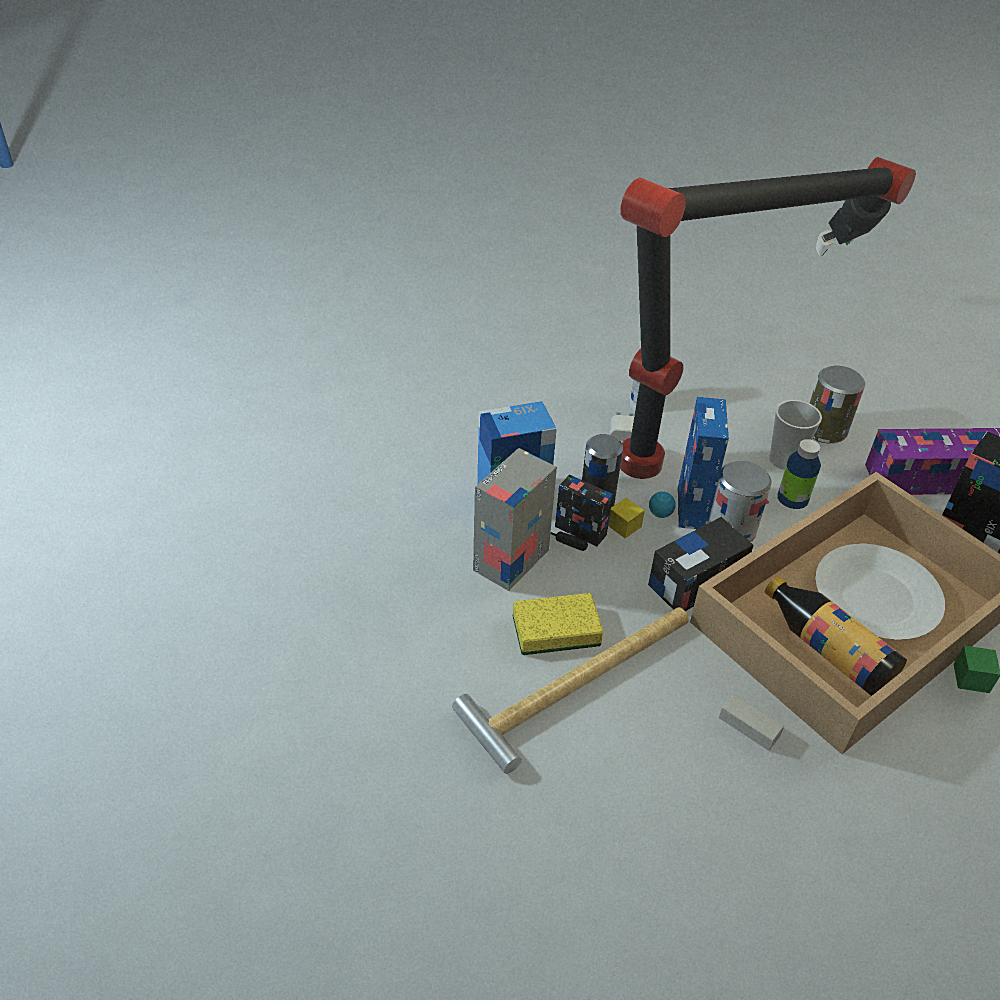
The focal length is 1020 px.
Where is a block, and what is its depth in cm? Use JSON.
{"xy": [751, 722], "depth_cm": 125.3}
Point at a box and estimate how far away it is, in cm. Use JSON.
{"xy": [583, 510], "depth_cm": 146.0}
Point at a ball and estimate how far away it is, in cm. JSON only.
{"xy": [662, 504], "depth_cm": 151.1}
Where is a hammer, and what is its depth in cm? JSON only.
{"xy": [556, 691], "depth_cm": 127.6}
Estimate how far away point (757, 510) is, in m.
1.45
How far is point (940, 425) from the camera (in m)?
1.72
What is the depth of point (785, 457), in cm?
160.7
